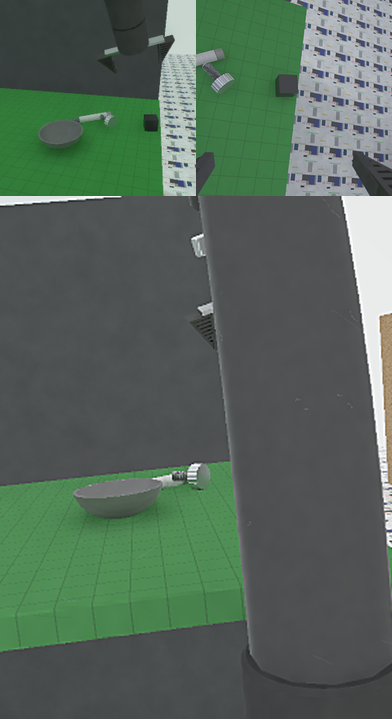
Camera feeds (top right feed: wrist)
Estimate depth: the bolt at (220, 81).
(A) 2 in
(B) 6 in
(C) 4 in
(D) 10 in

D

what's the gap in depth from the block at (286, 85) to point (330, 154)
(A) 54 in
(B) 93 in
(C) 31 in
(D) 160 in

C

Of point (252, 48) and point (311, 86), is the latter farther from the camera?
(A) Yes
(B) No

A

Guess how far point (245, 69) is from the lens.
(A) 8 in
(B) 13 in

B

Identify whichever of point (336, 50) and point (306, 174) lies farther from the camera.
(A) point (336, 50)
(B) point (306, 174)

A

